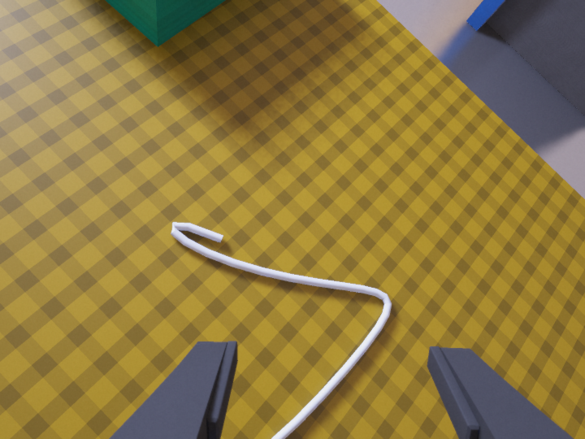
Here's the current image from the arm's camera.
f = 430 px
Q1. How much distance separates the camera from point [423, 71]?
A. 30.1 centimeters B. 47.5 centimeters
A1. A. 30.1 centimeters

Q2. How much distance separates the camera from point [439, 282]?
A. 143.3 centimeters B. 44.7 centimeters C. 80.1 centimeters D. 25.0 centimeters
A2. D. 25.0 centimeters

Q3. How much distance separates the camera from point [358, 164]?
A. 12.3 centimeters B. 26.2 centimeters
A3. B. 26.2 centimeters

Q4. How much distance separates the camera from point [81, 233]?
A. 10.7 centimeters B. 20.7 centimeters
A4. B. 20.7 centimeters

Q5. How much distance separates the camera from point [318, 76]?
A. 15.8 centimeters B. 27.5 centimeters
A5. B. 27.5 centimeters

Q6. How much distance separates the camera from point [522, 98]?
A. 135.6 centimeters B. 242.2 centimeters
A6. A. 135.6 centimeters

